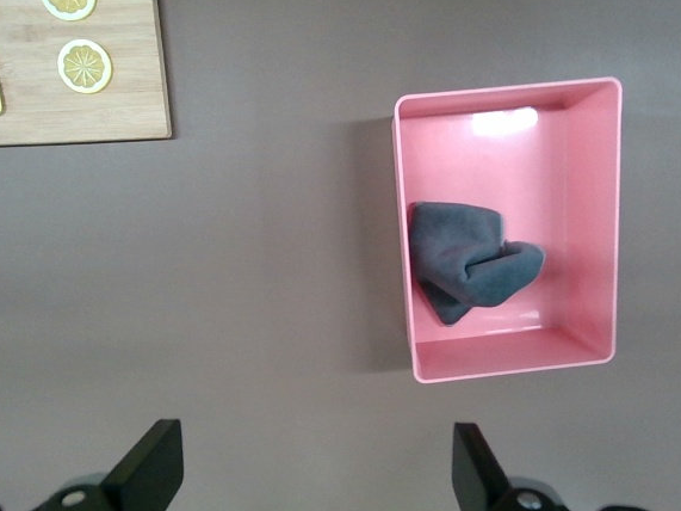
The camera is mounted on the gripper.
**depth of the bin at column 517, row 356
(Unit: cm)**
around 56.0 cm

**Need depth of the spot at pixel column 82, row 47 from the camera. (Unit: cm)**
around 54.5 cm

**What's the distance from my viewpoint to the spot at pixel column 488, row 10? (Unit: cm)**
around 55.6 cm

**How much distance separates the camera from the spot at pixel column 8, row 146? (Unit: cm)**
around 57.1 cm

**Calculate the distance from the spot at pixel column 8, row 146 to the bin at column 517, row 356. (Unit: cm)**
around 67.3 cm

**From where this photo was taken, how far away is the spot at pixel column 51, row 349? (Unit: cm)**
around 61.9 cm

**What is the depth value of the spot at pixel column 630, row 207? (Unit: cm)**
around 60.0 cm

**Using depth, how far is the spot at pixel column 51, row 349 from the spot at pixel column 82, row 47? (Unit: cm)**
around 38.5 cm

